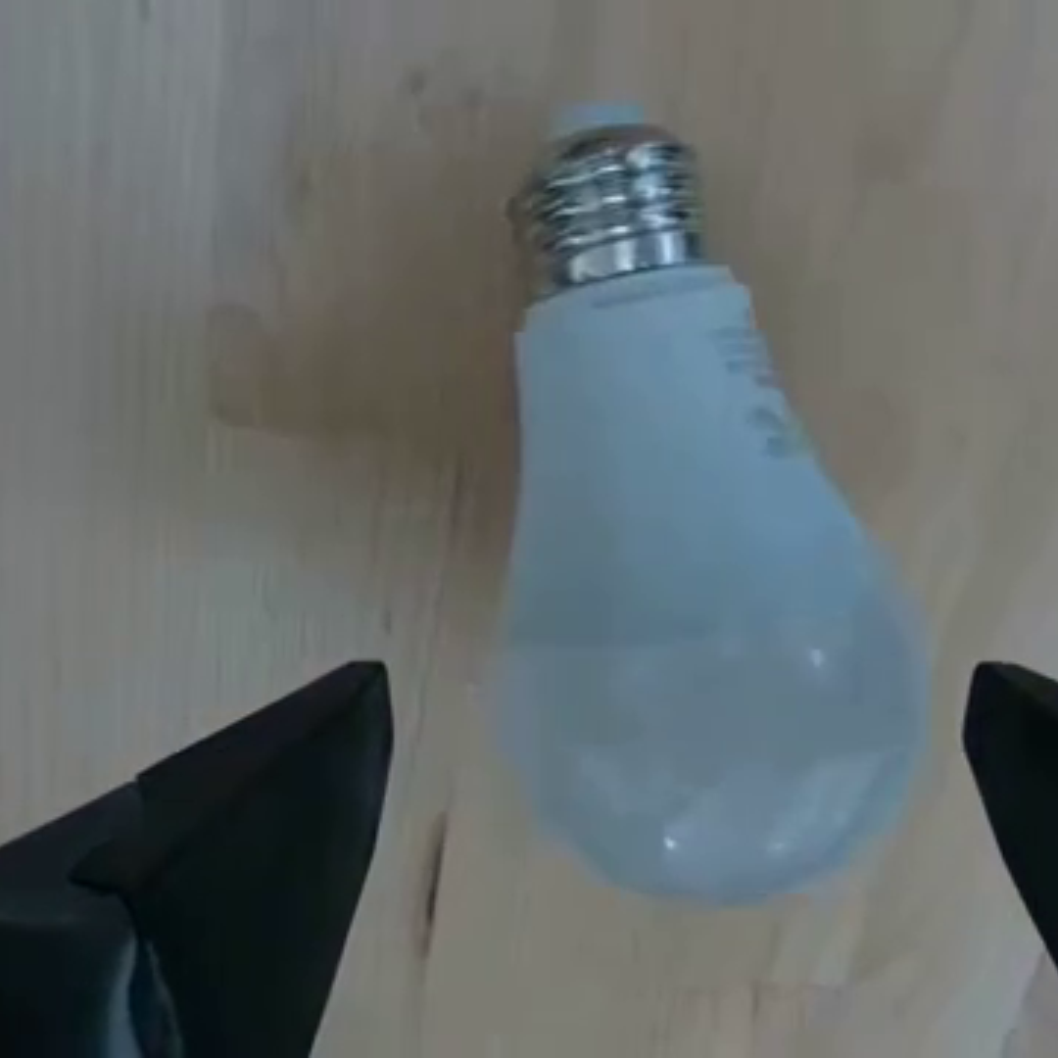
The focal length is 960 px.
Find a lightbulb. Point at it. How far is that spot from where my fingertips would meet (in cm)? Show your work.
Where the fingertips would meet: at (679, 697), depth ≈ 10.9 cm
Lightbulb: at (697, 592), depth ≈ 10.8 cm
Forward = object depth - fingertip depth = 10.8 - 10.9 = -0.1 cm
Right of the fingertips ≈ 0.2 cm
Down from the fingertips ≈ -1.2 cm
Straight-line distance = √(forward² + right² + down²) = √((-0.1)² + 0.2² + (-1.2)²) = 1.2 cm
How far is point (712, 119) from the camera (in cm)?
13.6
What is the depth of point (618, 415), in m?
0.11
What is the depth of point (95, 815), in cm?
6.8
